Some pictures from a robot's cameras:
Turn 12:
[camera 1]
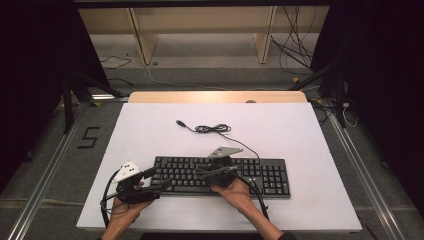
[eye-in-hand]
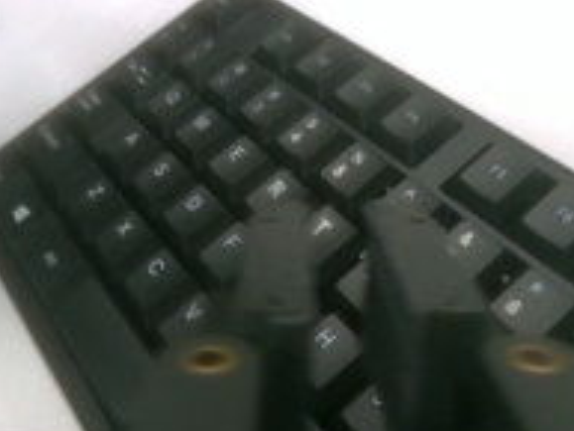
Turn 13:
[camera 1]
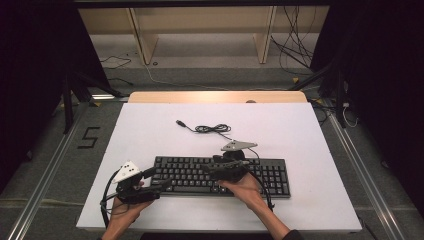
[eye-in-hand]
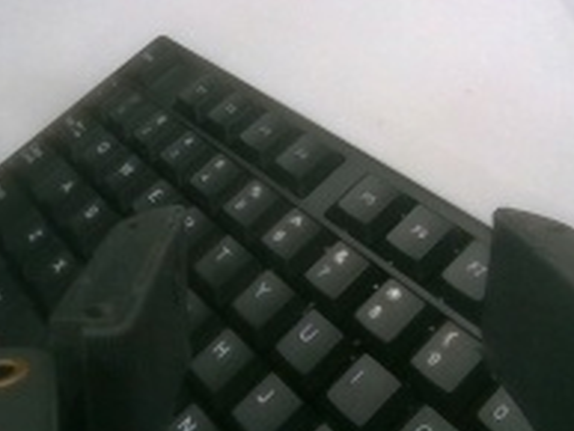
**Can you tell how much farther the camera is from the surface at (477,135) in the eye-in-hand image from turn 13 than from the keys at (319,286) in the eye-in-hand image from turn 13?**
Looks like 4.6 centimetres.

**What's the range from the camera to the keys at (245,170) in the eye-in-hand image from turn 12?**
I'd say 18.0 centimetres.

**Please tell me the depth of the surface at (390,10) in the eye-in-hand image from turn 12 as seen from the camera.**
Roughly 23.8 centimetres from the viewpoint.

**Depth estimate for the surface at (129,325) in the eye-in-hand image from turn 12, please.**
Looks like 16.4 centimetres.

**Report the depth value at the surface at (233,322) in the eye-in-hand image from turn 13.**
Depth: 17.6 centimetres.

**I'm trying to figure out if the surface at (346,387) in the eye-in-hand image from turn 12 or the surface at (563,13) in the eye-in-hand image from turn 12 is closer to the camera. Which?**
The surface at (346,387) in the eye-in-hand image from turn 12 is the nearer one.

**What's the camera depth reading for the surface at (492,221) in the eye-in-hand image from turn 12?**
Estimated at 15.3 centimetres.

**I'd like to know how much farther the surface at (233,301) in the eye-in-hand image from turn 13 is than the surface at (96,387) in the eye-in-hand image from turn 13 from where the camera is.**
About 10.9 centimetres.

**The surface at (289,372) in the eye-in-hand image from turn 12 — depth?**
I'd estimate 7.3 centimetres.

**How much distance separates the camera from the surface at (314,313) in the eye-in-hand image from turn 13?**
Looks like 16.6 centimetres.

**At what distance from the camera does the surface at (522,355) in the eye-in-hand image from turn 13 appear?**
It's roughly 8.9 centimetres from the lens.

